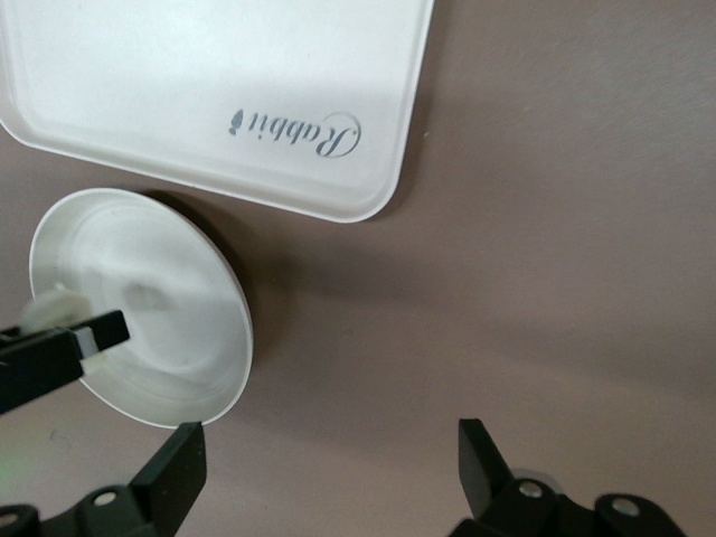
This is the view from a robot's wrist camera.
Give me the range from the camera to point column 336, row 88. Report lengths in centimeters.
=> 25
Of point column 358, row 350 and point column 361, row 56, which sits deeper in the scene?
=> point column 358, row 350
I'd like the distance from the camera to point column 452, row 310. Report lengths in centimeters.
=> 28
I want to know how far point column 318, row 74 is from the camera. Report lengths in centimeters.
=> 25
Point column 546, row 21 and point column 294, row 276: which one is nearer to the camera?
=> point column 546, row 21
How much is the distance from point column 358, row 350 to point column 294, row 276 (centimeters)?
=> 7
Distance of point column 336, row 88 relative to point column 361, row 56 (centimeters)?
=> 2
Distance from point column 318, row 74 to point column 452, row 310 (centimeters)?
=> 16
